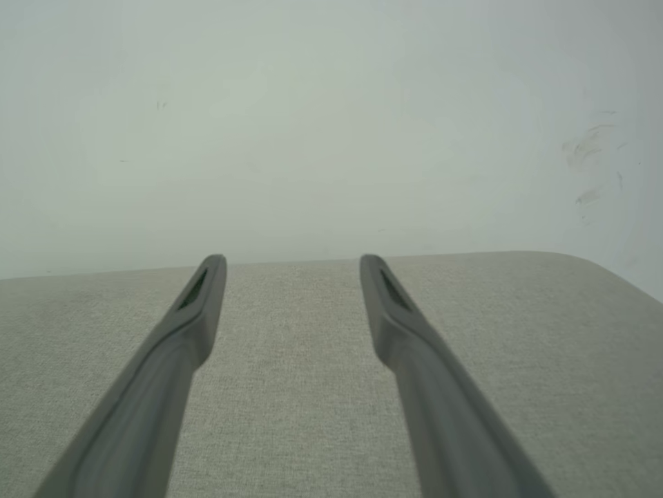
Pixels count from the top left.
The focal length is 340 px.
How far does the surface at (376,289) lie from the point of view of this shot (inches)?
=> approx. 3.6 inches
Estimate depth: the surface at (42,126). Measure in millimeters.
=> approx. 579 millimeters
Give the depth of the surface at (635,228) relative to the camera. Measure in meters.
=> approx. 0.665 meters
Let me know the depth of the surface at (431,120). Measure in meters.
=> approx. 0.591 meters
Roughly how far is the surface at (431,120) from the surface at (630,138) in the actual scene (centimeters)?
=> approx. 33.2 centimeters
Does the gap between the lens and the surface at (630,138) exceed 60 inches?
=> no
